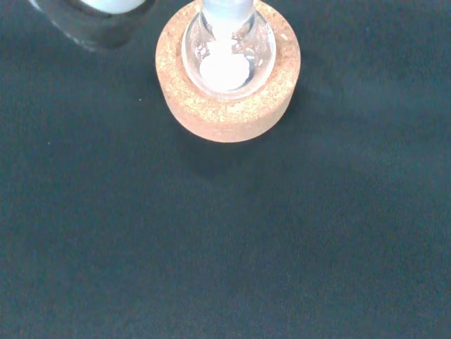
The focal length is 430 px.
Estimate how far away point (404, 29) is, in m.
0.27
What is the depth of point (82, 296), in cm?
22.7
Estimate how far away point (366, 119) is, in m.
0.25
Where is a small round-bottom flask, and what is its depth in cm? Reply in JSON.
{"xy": [229, 40], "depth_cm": 20.9}
